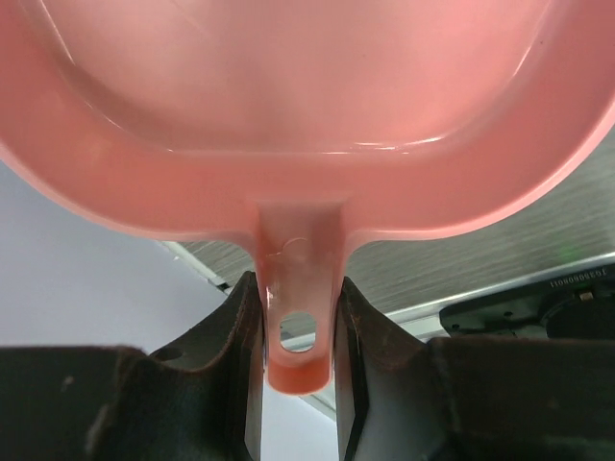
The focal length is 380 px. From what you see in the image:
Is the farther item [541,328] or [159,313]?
[159,313]

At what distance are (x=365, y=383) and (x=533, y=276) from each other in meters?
0.250

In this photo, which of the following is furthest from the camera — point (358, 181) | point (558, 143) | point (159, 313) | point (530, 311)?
point (159, 313)

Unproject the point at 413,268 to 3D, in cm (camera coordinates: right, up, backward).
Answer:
(7.6, -2.6, -27.3)

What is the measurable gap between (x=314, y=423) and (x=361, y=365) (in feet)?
1.495

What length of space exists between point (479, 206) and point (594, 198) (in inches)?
6.46

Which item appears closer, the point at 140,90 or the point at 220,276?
the point at 140,90

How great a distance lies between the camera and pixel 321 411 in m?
0.476

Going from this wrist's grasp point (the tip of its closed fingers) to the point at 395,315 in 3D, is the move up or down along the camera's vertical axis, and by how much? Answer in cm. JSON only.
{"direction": "down", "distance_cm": 5.1}

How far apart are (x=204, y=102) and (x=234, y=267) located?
0.207m

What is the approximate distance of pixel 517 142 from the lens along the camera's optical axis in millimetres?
96

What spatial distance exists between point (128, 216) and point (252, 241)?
0.033m

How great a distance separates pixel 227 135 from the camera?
0.114m

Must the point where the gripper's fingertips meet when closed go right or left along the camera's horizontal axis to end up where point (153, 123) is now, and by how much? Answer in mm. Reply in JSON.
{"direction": "left", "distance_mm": 42}

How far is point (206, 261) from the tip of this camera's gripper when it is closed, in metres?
0.170

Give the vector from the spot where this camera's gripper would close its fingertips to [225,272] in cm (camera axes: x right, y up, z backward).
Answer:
(-6.4, -1.4, -15.7)

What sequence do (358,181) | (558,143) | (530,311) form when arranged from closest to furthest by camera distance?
1. (558,143)
2. (358,181)
3. (530,311)

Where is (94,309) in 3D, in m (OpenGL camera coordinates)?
(-0.171, -0.062, -0.299)

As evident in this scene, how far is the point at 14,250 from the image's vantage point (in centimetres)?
26.7

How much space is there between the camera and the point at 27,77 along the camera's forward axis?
0.090m

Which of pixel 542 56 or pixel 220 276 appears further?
pixel 220 276

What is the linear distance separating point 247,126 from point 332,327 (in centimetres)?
6.7

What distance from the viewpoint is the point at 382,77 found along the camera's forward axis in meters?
0.100

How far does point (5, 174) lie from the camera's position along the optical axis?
27.7 cm

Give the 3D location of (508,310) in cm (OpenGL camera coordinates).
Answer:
(15.5, -6.0, -29.0)

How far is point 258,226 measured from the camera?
10.6cm

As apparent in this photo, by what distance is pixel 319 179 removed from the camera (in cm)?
11.2
